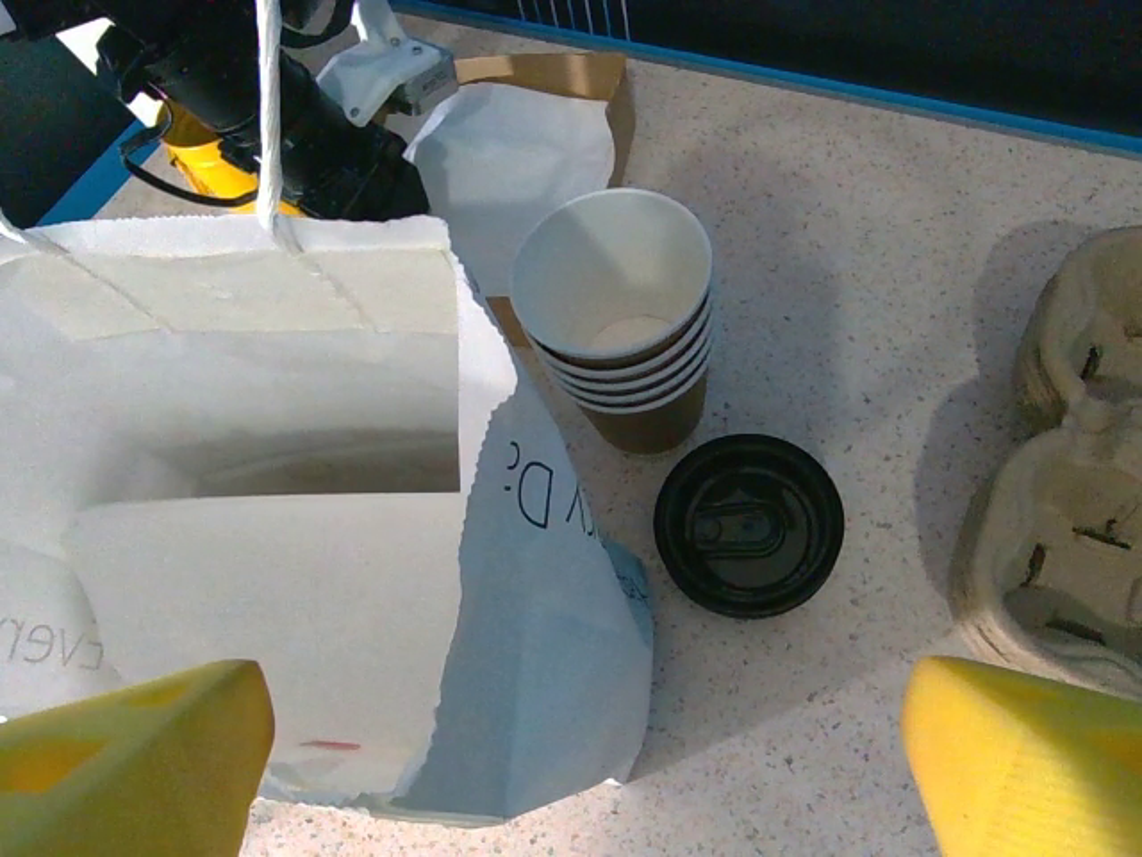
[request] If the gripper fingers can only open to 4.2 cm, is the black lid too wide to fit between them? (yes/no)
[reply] yes
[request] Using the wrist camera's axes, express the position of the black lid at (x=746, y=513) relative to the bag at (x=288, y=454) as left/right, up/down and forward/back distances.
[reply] 22.4 cm right, 3.1 cm down, 2.3 cm forward
